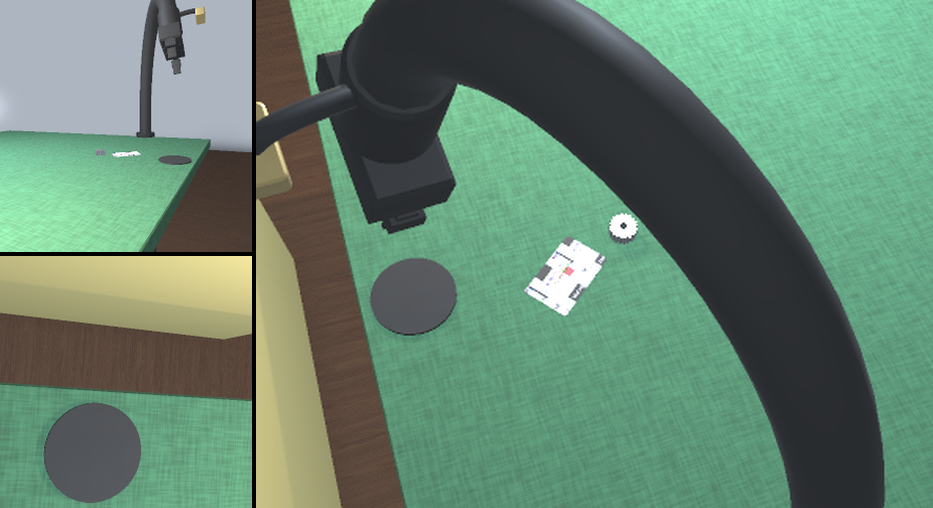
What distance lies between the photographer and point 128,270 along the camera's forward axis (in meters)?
0.736

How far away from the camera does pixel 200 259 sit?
0.650m

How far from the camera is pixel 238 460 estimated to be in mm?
456

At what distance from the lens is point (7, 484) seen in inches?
15.22

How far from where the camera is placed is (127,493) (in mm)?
419
